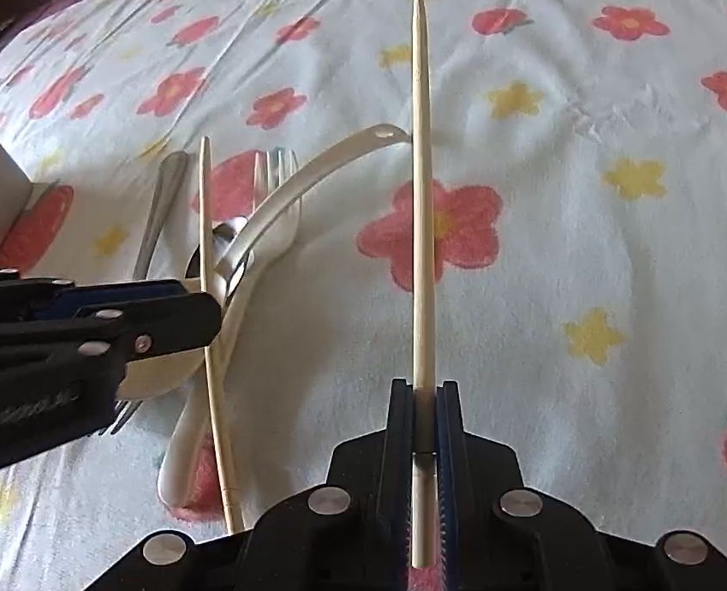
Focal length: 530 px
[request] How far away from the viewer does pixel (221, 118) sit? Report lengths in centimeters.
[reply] Maybe 29.6 centimeters.
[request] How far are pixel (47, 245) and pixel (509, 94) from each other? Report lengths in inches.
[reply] Around 11.0 inches, point to point.
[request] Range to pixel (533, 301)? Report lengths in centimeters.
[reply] I'd say 17.4 centimeters.
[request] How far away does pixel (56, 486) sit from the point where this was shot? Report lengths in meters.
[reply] Its depth is about 0.189 meters.
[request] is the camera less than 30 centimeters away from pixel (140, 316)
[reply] yes
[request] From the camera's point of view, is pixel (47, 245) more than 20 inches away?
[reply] no
